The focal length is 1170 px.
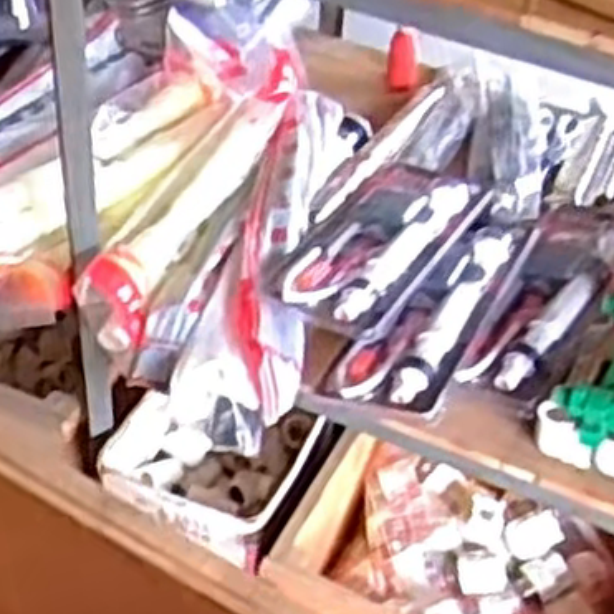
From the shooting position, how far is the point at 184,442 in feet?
5.02

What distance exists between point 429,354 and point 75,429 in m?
0.47

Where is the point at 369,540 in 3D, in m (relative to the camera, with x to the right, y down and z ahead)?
(0.081, 0.302, 1.520)

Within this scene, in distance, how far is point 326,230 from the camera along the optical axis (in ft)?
4.14

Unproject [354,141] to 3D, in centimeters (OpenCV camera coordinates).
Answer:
(5.6, -19.6, 138.3)

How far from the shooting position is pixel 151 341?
119.1cm

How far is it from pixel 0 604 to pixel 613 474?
0.71 metres

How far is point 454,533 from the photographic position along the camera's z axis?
1.50 metres

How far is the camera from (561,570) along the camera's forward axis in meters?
1.50

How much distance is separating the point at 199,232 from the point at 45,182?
0.553 feet

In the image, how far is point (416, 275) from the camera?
4.014 ft

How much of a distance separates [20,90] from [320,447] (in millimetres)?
548

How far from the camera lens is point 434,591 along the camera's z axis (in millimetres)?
1464

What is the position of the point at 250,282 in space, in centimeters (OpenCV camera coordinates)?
(-5.8, -2.5, 119.3)

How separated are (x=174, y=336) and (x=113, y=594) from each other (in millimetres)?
624

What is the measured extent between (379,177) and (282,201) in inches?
5.52

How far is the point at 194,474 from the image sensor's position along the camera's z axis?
1.53 metres

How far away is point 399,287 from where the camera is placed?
1205mm
